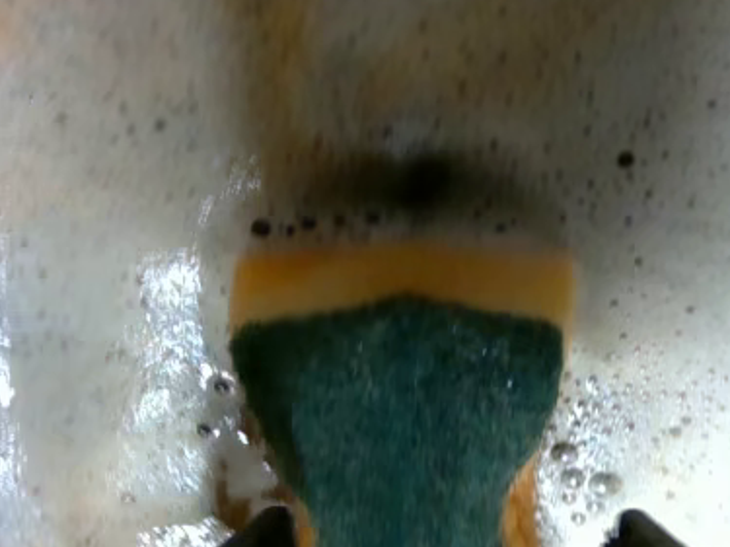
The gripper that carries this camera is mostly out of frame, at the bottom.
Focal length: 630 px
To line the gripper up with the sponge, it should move 0.006 meters left and 0.031 meters up.
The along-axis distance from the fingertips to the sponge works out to 0.007 meters.
